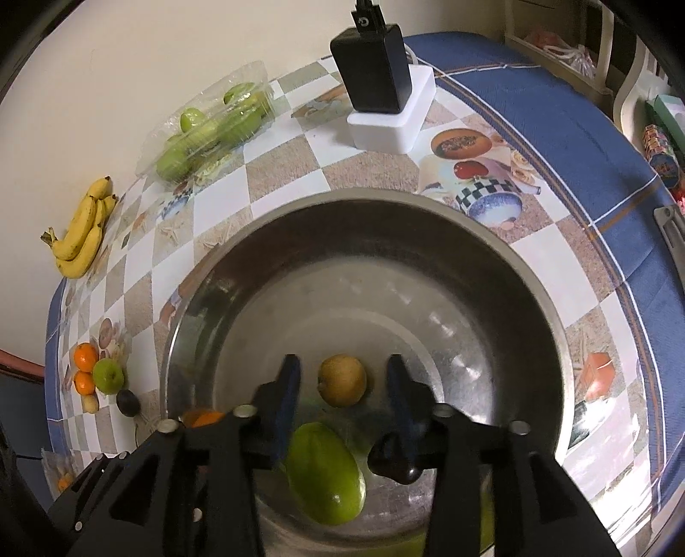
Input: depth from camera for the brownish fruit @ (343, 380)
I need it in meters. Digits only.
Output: 0.119
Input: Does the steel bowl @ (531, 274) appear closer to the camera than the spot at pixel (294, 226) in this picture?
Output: Yes.
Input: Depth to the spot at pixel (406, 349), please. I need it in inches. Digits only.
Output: 5.4
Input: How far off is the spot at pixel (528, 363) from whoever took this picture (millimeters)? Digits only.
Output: 101
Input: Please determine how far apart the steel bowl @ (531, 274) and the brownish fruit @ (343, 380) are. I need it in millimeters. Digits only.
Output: 102
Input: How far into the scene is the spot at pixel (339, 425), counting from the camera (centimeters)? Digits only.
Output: 13.5
